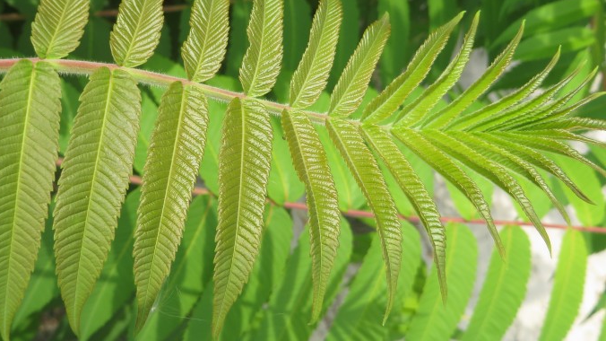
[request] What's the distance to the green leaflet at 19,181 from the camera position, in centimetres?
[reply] About 29.3 cm
